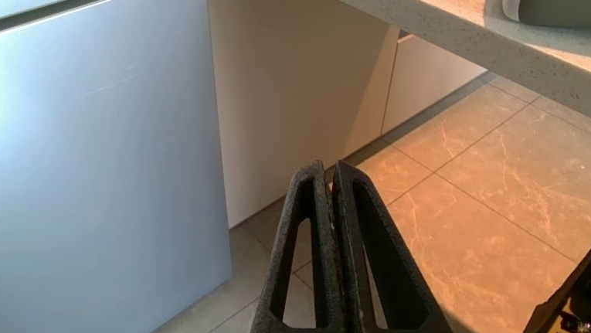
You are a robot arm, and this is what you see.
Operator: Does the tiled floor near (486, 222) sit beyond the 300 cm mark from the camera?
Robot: No
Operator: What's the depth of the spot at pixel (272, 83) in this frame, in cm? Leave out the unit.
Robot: 109.1
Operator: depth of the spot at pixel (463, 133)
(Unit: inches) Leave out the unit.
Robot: 67.2
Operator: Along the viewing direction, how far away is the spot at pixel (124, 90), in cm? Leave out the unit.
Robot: 75.2
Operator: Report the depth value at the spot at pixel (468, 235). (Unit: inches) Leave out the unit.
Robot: 54.2
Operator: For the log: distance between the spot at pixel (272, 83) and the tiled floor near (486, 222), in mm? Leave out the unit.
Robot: 751
